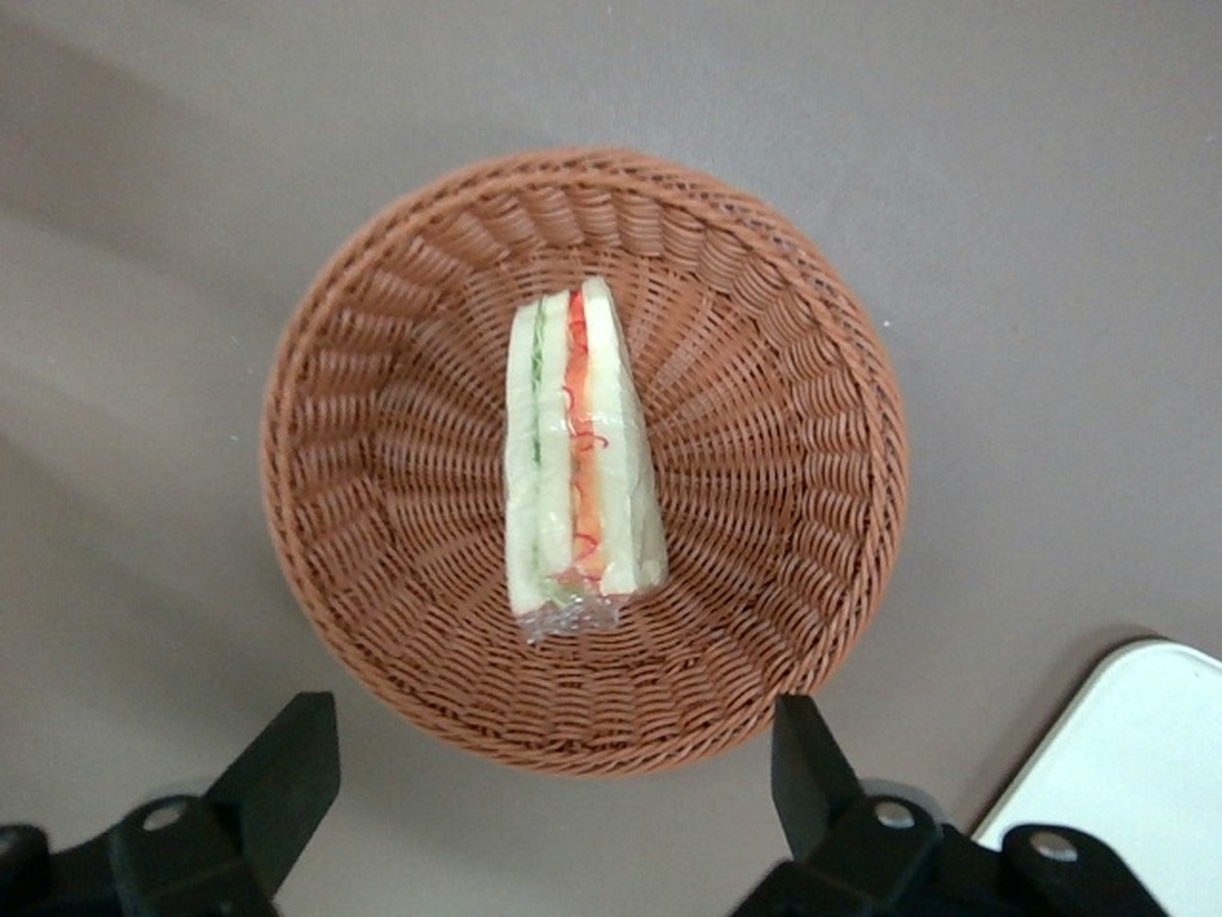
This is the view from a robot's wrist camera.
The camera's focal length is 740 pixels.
Quick one: is the round reddish-brown wicker basket at (802,363) under 5 inches wide? -> nope
From the round reddish-brown wicker basket at (802,363), how far is the cream tray at (1127,767)? (in inches) Tell me briefly. -> ~11.7 inches
